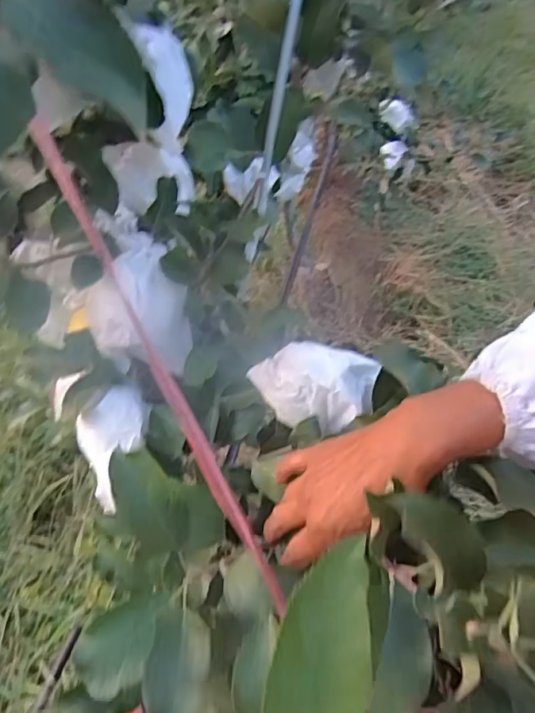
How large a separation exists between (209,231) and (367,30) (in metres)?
0.640

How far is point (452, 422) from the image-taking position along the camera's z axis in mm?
337

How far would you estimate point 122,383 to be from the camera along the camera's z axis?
1.589 feet

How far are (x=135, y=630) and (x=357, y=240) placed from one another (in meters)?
1.663

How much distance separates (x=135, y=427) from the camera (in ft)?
1.569

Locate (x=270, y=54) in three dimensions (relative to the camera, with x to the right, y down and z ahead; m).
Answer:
(0.002, -0.231, 0.401)

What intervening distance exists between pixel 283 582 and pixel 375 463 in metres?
0.101

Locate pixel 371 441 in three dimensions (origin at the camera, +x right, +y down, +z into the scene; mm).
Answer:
(70, 57, 353)

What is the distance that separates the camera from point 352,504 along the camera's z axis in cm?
34.2

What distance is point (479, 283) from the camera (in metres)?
1.752

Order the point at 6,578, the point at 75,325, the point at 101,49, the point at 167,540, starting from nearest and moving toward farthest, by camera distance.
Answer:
the point at 101,49 < the point at 167,540 < the point at 75,325 < the point at 6,578

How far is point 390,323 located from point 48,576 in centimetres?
116.6

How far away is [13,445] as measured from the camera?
1.272 metres

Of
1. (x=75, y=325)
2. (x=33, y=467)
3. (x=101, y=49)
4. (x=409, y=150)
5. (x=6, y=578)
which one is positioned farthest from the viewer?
(x=409, y=150)

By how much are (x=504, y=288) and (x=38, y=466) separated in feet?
4.968

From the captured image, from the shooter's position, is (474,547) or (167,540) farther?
(167,540)

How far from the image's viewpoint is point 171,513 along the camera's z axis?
36.1cm

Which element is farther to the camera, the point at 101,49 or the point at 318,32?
the point at 318,32

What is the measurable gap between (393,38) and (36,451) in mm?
1157

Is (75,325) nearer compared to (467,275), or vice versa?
(75,325)

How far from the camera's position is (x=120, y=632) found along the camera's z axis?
357mm

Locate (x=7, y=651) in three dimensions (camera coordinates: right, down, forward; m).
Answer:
(-0.495, 0.561, 1.000)

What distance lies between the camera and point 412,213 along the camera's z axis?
2.059 m
